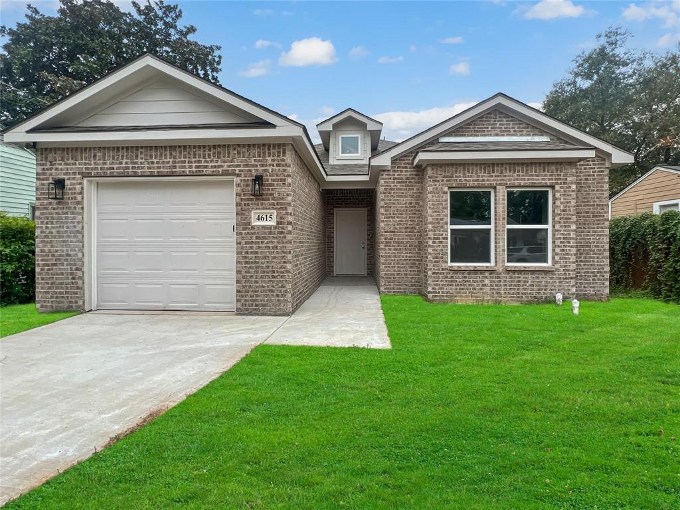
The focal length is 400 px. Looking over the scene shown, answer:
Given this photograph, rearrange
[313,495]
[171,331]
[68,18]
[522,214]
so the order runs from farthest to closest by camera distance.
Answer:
[68,18], [522,214], [171,331], [313,495]

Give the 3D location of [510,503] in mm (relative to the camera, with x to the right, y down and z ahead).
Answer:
(940, 1369, 2191)

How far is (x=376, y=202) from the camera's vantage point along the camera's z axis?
12062 millimetres

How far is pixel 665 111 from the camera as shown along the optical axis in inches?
995

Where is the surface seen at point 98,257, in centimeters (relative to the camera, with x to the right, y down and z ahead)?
(-485, 6, 798)

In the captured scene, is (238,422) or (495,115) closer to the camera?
(238,422)

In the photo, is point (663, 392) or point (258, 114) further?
point (258, 114)

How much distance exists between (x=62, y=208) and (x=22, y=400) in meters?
5.17

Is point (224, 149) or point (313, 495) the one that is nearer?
point (313, 495)

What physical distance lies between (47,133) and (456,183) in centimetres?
830

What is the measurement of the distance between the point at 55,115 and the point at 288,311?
18.8ft

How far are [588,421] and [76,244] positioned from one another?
8610 millimetres

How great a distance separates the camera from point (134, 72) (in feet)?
23.9

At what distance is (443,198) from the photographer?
905 centimetres

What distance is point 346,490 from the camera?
230 centimetres

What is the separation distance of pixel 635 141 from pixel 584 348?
1108 inches

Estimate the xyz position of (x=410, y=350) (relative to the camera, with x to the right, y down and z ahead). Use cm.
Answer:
(92, 124, 515)

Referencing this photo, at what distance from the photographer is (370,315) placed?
766 cm

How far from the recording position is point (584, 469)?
251 cm

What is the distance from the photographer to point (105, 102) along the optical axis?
777 centimetres

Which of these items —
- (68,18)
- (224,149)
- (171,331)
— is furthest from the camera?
(68,18)

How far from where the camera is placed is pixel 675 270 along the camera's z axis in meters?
9.13

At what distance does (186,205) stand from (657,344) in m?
8.04
